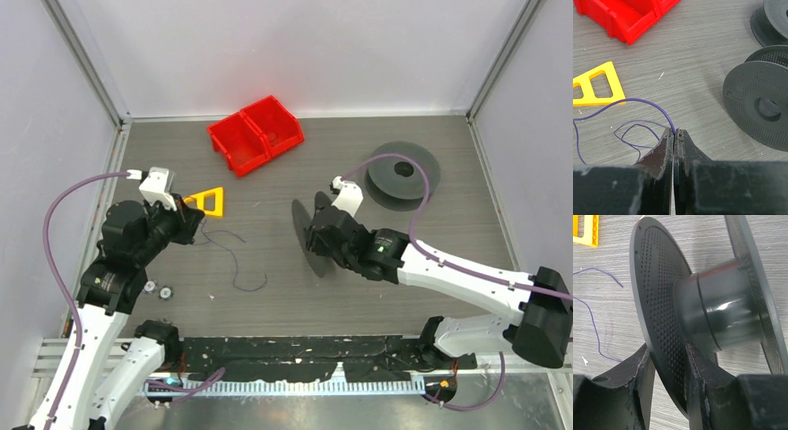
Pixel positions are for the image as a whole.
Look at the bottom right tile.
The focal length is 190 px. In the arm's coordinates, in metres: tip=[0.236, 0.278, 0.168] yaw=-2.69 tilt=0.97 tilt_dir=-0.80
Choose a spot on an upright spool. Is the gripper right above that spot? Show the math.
Upright spool: at (661, 304)
Where the gripper would land: (714, 336)
Gap right in the image ≈ 0.000 m
Gap up in the image ≈ 0.030 m
Image right, in the arm's axes = (cos(yaw), sin(yaw)) = (cos(-2.69), sin(-2.69)) = (-0.900, -0.436)
Image up, in the arm's axes = (-sin(yaw), cos(yaw)) = (0.436, -0.900)
Move = gap right × image right + gap up × image up = 0.000 × (-0.900, -0.436) + 0.030 × (0.436, -0.900) = (0.013, -0.027) m
Goal = tip + move = (0.236, 0.278) + (0.013, -0.027) = (0.249, 0.251) m
Distance to move = √(0.013² + (-0.027)²) = 0.030 m
Lined up (within 0.02 m)? 0.030 ≥ 0.02, so no
